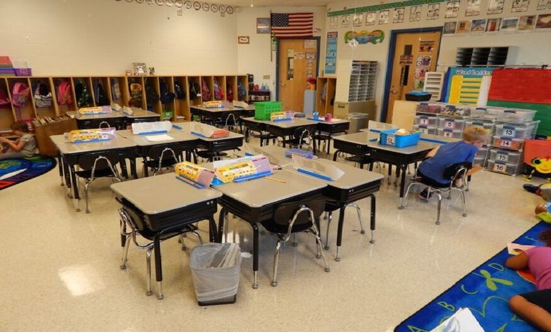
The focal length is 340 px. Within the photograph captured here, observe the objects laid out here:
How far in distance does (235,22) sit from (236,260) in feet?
28.5

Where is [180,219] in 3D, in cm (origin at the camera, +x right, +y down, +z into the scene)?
(-64, 36, 231)

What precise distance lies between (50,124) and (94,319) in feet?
15.2

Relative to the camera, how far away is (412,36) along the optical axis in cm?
752

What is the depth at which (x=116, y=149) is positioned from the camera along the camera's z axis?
150 inches

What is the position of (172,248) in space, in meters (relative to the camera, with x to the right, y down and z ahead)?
(-0.93, 0.75, 3.10)

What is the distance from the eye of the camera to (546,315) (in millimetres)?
2043

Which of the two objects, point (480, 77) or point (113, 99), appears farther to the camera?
point (113, 99)

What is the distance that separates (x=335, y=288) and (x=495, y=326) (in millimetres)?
1039

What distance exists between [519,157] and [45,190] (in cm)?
688

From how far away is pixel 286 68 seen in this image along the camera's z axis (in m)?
9.77

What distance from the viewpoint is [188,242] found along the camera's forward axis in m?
3.24

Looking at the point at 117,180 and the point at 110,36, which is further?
the point at 110,36

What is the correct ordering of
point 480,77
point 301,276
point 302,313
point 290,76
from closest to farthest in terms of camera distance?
point 302,313
point 301,276
point 480,77
point 290,76

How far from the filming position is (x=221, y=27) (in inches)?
373

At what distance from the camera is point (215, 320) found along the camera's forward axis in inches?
88.0

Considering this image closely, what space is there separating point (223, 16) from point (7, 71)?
525 cm

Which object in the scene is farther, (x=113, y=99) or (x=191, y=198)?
(x=113, y=99)

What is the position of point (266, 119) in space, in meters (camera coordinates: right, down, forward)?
(-0.15, -0.79, 5.82)

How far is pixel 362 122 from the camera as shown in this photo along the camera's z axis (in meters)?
8.17

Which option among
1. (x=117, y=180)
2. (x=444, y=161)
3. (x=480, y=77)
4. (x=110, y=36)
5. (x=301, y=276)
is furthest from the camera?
(x=110, y=36)

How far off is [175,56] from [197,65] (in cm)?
63

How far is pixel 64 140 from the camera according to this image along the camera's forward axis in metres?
4.04
